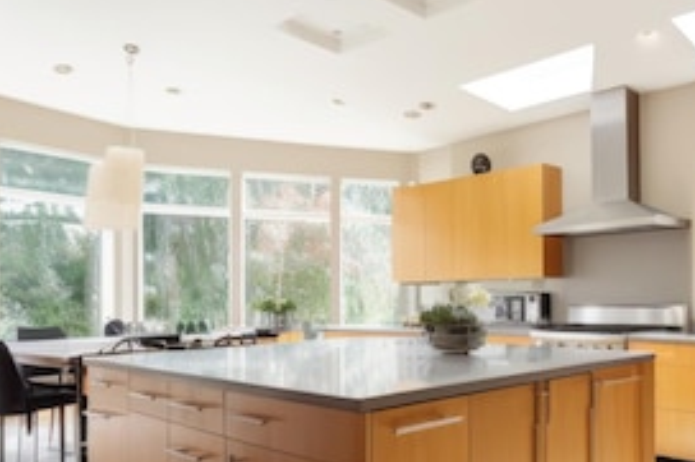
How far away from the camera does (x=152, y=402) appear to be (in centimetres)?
242

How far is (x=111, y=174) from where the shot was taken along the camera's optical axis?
445 centimetres

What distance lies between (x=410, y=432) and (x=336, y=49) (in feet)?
11.8

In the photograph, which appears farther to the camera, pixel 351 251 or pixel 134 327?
pixel 351 251

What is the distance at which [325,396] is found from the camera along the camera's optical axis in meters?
1.60

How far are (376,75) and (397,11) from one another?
41.8 inches

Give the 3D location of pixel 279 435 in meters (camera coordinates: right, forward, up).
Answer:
(-0.17, 1.78, -0.58)

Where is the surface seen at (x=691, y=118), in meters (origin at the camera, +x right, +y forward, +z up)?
(2.64, 4.45, 0.87)

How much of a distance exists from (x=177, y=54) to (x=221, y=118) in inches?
64.3

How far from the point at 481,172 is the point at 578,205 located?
3.66 feet

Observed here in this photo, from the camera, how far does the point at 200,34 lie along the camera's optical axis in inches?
181

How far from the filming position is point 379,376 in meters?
1.90

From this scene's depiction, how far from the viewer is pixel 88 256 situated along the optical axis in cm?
694

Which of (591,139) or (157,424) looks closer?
(157,424)

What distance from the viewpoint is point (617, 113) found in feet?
15.5

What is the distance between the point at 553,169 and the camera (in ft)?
17.8

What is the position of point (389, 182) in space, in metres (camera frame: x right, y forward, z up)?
(0.58, 7.54, 0.55)

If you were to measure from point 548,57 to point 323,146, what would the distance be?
11.6 feet

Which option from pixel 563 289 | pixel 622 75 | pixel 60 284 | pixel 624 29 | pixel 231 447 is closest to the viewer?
pixel 231 447

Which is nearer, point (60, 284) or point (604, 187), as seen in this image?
point (604, 187)

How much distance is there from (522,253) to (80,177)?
4445 millimetres

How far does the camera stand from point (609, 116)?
479cm

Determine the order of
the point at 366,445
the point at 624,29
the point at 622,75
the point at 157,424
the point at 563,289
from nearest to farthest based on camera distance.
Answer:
the point at 366,445 < the point at 157,424 < the point at 624,29 < the point at 622,75 < the point at 563,289
